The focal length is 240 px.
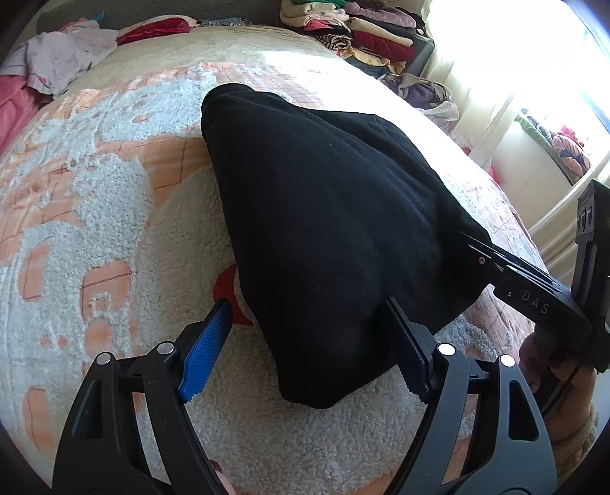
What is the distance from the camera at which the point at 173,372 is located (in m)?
0.061

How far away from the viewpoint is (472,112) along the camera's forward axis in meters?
1.027

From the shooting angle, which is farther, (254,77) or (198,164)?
(254,77)

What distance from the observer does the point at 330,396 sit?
3.21 inches

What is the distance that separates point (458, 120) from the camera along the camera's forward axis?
1137 millimetres

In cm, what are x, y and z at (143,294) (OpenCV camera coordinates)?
(-10.1, 3.2, 11.9)

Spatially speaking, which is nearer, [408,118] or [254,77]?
[254,77]

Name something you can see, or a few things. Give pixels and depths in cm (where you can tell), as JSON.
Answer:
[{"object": "black garment", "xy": [328, 213], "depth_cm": 11.4}, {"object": "fleecy orange-and-white blanket", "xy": [95, 213]}]

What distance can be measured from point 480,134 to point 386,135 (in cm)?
142.1

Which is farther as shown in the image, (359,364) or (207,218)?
(207,218)

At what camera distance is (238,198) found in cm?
11.8

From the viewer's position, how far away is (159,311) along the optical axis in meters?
0.117

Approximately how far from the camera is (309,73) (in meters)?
0.438

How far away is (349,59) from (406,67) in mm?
488

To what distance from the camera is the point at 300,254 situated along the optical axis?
9.9cm

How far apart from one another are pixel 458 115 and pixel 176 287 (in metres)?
1.612

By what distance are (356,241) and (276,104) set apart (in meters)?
0.139

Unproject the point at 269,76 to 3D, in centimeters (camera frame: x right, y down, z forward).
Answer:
(-7.0, -32.9, 37.7)
